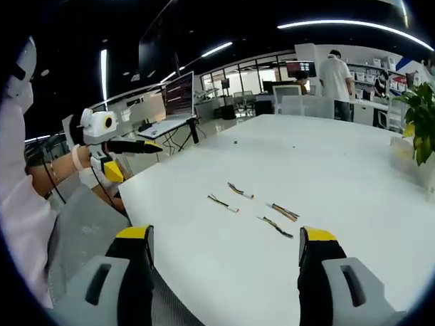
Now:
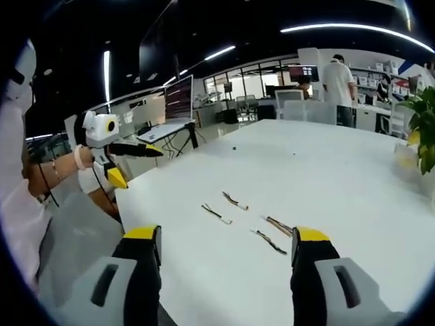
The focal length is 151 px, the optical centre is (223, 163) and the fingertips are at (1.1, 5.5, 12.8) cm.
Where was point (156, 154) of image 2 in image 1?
[156, 150]
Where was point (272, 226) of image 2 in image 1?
[277, 213]
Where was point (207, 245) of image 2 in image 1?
[216, 232]
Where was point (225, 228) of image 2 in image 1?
[232, 216]
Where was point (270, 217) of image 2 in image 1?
[275, 205]
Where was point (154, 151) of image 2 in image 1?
[154, 147]
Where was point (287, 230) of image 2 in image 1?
[292, 216]
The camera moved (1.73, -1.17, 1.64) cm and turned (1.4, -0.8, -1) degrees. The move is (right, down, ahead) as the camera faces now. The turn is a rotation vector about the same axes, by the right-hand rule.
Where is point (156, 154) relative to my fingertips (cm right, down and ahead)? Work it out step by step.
Match in image 1: (156, 150)
Lens distortion: too large to triangulate
Depth ~ 30.9 cm
Right of the camera ~ -14.7 cm
Down from the camera ~ -1.9 cm
Offset = (right, down, depth) - fingertips = (-14.7, -1.9, 30.9) - (1.1, 5.5, 12.8) = (-15.8, -7.4, 18.1) cm
Between the fingers? no
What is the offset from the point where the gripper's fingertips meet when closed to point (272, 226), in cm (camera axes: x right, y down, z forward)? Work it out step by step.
Match in image 1: (277, 213)
Lens distortion: small
Without the rotation = (277, 213) rotated by (-1.4, 0.8, 1) degrees = (279, 218)
Shift in y = 218 - 226 = -8 px, too small to triangulate
Depth ~ 26.8 cm
Right of the camera ~ 9.7 cm
Down from the camera ~ 12.5 cm
Offset = (right, down, depth) - fingertips = (9.7, 12.5, 26.8) - (1.1, 5.5, 12.8) = (8.6, 7.0, 14.0) cm
Between the fingers? no
